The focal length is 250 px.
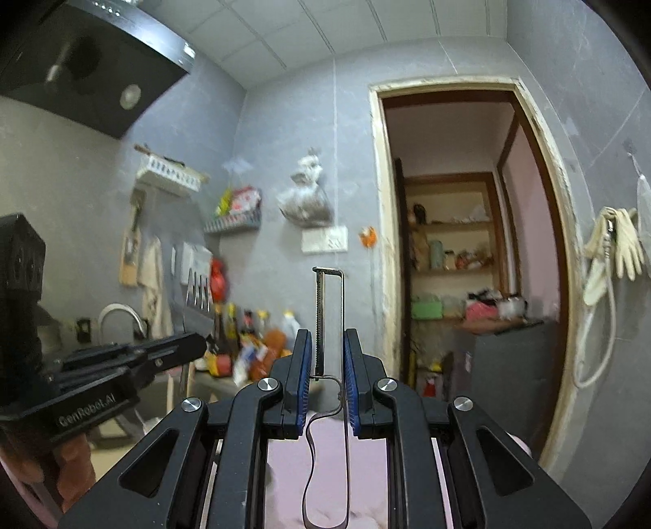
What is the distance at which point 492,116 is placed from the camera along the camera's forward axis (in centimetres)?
126.9

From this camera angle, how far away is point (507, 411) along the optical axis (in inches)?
31.72

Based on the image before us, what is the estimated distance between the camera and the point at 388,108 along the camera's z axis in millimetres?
983

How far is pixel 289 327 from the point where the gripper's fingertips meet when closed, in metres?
0.728

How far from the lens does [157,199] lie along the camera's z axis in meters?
0.791

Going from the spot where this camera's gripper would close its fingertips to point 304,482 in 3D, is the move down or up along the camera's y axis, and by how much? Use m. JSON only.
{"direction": "down", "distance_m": 0.291}

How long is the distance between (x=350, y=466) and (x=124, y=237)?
0.928m

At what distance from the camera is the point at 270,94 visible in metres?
1.144

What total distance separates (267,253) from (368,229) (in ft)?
1.374

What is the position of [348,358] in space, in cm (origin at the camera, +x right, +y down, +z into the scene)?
(1.1, 3.8, 10.3)

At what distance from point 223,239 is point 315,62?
112.1cm

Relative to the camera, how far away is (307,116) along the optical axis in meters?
1.009

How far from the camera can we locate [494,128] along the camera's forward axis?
1.380 metres

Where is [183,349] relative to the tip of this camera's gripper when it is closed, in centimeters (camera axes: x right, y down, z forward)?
(-9.1, 1.4, 0.9)

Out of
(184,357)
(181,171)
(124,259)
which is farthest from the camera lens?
(181,171)

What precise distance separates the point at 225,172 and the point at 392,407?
131.0 cm

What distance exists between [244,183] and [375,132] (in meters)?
0.642

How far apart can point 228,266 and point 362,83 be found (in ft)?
3.497

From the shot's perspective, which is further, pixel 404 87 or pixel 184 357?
pixel 404 87

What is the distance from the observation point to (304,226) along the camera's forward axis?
92.6cm

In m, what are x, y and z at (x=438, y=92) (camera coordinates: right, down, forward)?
(0.526, -0.814, 0.827)

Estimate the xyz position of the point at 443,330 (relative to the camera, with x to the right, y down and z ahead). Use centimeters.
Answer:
(99.3, 48.4, 185.9)

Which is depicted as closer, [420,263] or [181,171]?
[181,171]

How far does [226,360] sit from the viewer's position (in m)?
0.787

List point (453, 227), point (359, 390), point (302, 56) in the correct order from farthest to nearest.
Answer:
point (453, 227), point (302, 56), point (359, 390)

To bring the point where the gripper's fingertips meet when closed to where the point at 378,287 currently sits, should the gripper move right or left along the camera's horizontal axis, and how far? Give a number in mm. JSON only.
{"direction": "right", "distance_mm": 180}

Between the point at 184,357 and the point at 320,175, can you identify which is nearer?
the point at 184,357
